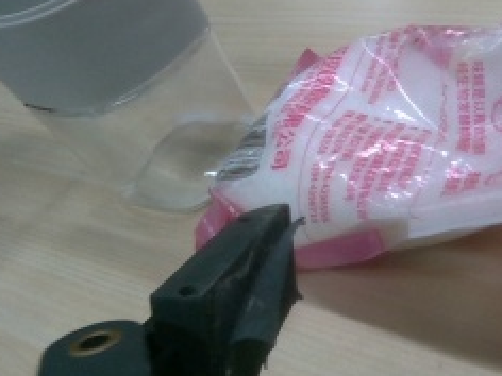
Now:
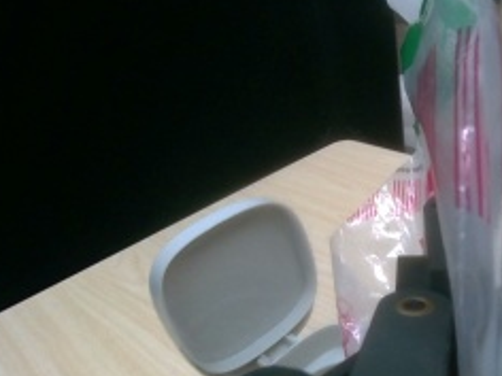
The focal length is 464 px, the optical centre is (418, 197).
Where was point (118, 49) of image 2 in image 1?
out of view
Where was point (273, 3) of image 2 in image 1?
out of view
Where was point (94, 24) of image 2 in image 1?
out of view
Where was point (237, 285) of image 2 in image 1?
out of view
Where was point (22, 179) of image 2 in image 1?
out of view
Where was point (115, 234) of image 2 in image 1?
out of view
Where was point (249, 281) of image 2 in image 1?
out of view
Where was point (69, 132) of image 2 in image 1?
out of view
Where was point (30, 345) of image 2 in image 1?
out of view
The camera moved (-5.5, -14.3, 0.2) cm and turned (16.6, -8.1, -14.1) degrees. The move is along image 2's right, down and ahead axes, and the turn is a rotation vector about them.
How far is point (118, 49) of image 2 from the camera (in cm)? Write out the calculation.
In image 1: out of view, so can't triangulate
Estimated depth ≈ 77.5 cm
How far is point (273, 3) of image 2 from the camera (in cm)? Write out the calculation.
In image 1: out of view, so can't triangulate
Estimated depth ≈ 103.9 cm
